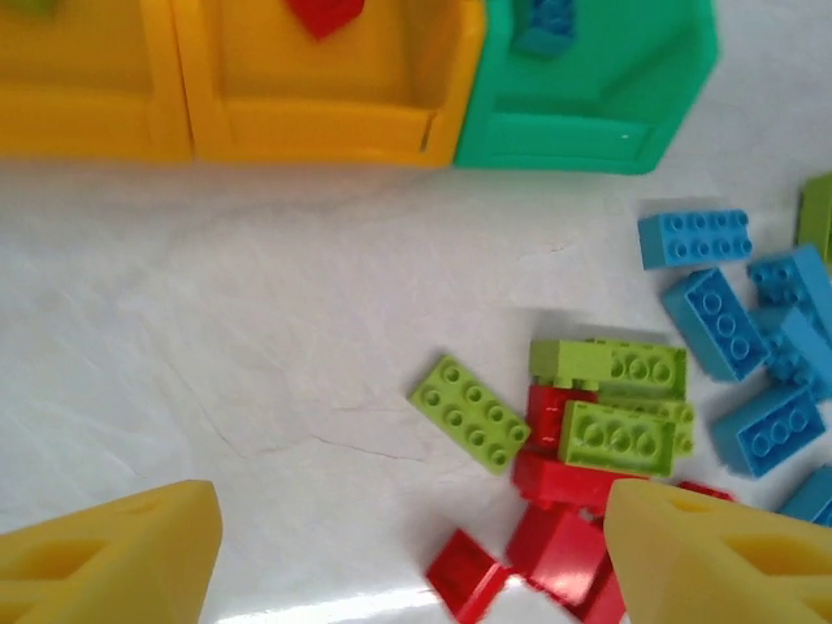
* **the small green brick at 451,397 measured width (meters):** 0.031
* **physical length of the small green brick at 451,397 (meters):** 0.063
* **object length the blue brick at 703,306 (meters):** 0.068
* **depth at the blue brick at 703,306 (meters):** 0.295
